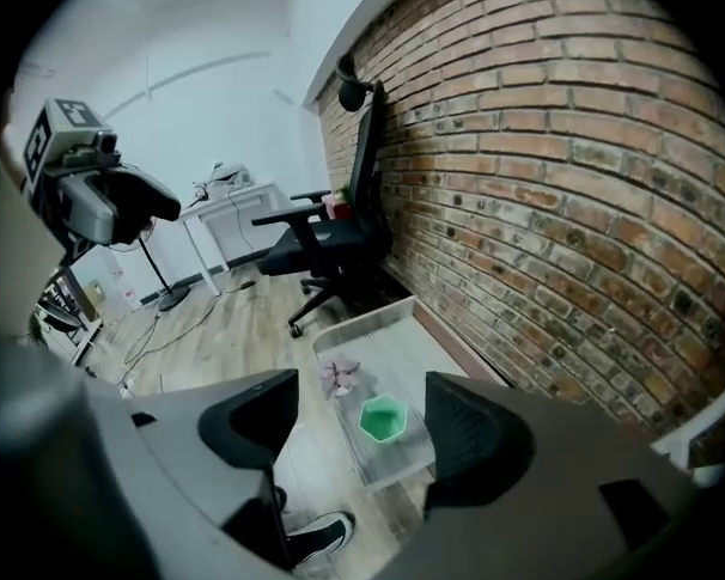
Q: Does the camera see the spot at x=438, y=340 from a shorter distance than the spot at x=415, y=118? (yes/no)
A: Yes
Q: Looking at this photo, is the green cup at x=384, y=420 farther from the camera than the shallow tray at x=363, y=321? (yes/no)
A: No
Q: distance from camera to the spot at x=200, y=333? Give it in inches. No need to be exact.
A: The camera is 41 inches from the spot at x=200, y=333.
Q: Please report the distance between the lens and the spot at x=522, y=373. Give it in inches. No need to be exact.
A: About 19 inches.
Q: Distance from the shallow tray at x=363, y=321 to the green cup at x=384, y=420? Give it in inches. No need to be exact.
A: About 9 inches.
